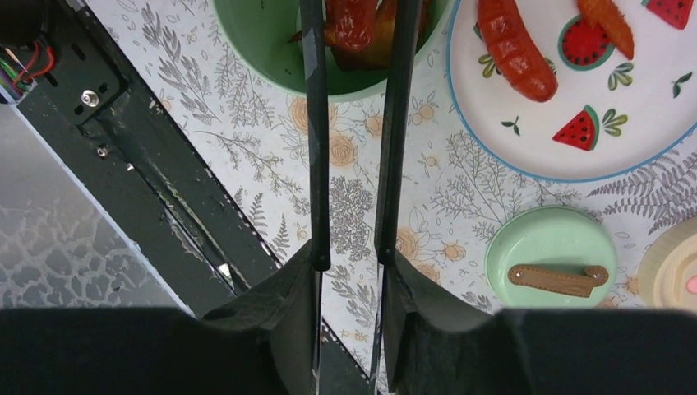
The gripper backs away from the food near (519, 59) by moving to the left.
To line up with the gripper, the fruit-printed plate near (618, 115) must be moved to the left in this image.
